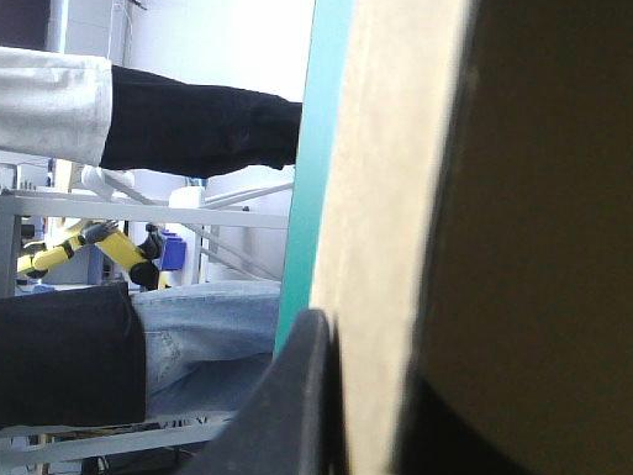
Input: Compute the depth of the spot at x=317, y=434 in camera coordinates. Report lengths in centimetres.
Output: about 7.8 cm
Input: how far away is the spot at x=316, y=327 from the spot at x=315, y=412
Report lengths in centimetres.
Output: about 2.6 cm
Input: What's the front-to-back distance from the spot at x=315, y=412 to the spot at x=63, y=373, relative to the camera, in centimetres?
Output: about 106.1 cm
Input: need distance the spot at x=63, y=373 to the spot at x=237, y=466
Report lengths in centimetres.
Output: about 118.2 cm
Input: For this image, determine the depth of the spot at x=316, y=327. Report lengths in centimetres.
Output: about 10.8 cm
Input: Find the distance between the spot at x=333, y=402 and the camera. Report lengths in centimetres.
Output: about 9.3 cm
